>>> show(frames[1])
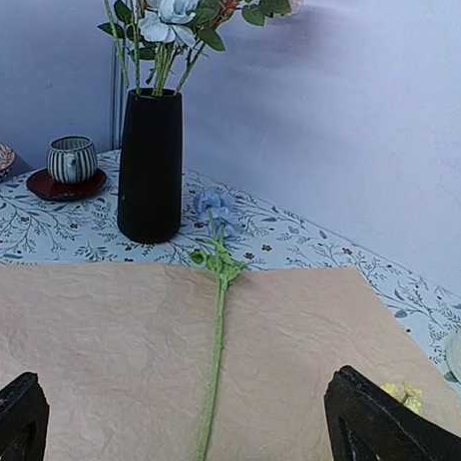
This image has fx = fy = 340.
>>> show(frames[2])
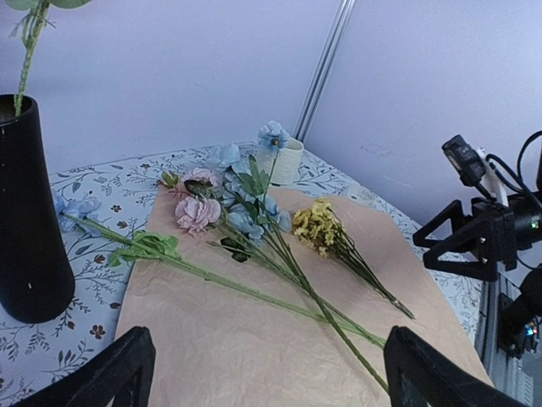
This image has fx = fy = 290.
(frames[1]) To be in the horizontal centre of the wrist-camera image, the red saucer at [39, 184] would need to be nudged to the right.
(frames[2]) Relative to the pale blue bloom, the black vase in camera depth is closer.
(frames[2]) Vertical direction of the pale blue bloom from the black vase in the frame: up
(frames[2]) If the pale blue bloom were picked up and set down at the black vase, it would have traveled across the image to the left.
